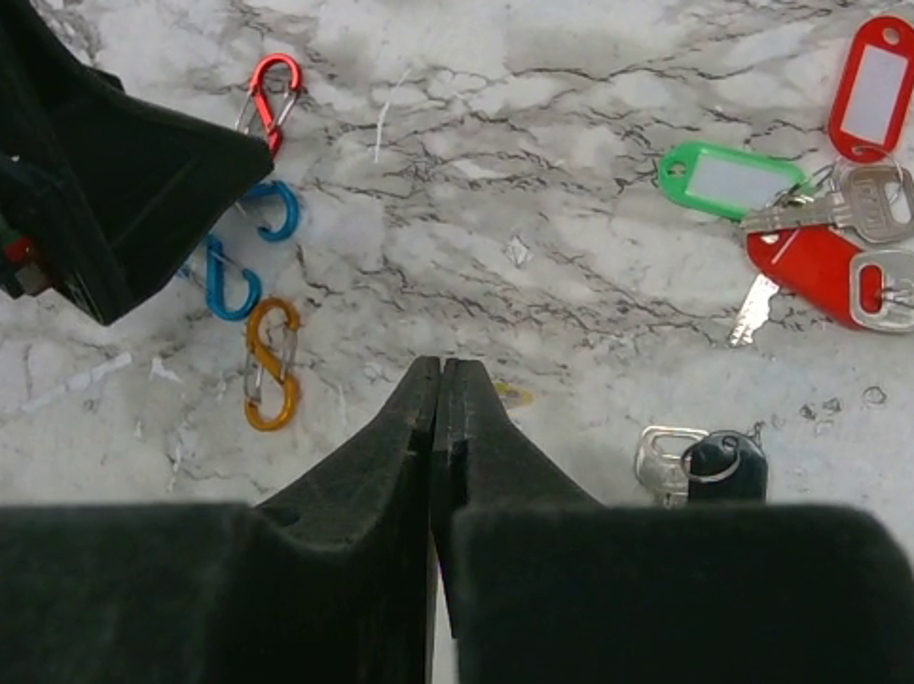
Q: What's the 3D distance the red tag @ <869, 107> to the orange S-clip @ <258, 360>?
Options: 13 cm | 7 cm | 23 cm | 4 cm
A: 23 cm
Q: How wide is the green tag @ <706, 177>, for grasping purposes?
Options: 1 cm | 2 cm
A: 2 cm
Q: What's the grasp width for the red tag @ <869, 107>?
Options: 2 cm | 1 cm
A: 2 cm
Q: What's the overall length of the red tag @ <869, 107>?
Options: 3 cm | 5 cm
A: 5 cm
